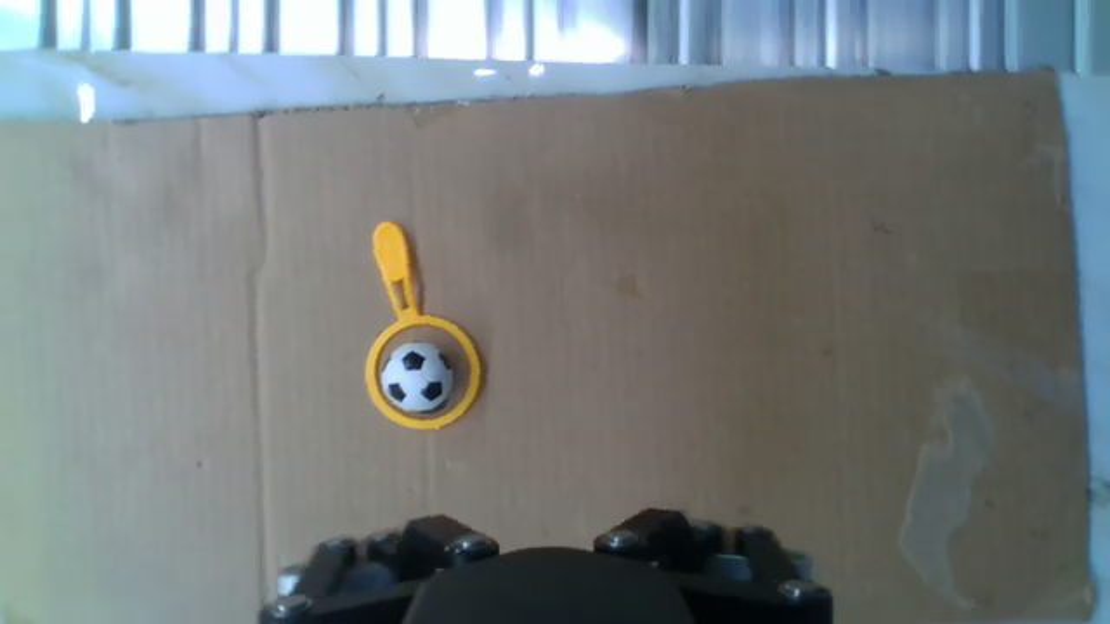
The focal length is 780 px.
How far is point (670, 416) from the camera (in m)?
0.416
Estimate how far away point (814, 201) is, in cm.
41.8
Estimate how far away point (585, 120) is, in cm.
41.8
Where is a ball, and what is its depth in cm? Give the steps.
Position in the image: (418, 375)
Edges: (380, 378), (451, 378)
Size in pixels = 451 - 380 = 71 px
Real size ≈ 3.5 cm
Depth = focal length * real size / size in pixels = 780 * 3.5 / 71 = 38.5 cm
